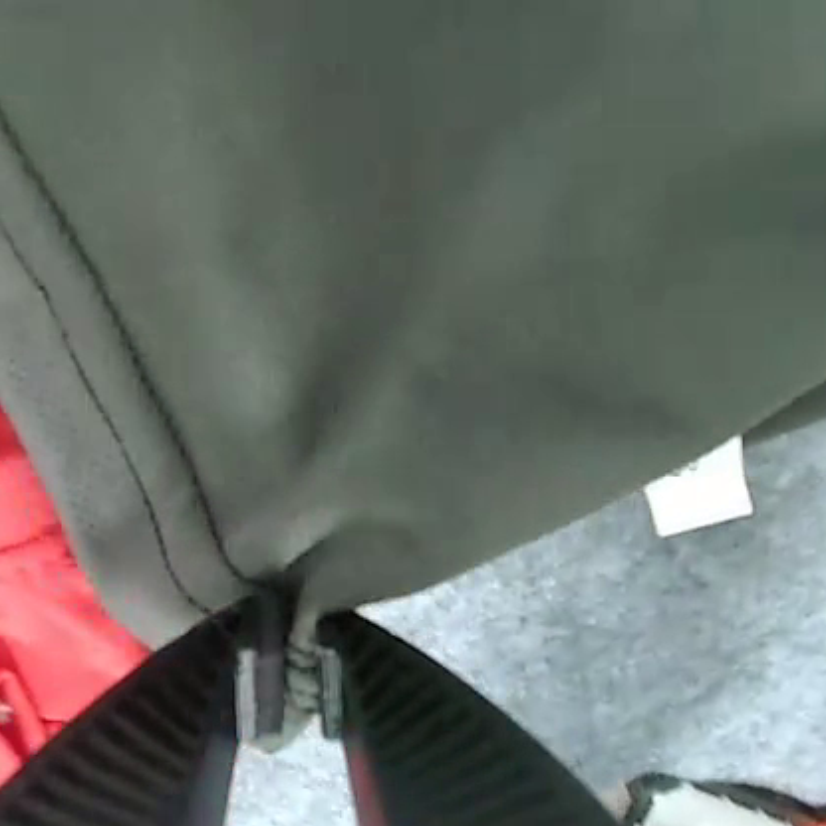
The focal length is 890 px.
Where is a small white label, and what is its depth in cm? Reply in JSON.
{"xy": [701, 495], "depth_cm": 17.7}
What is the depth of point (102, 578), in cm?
13.0
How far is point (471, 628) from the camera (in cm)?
19.3
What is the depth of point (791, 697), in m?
0.225
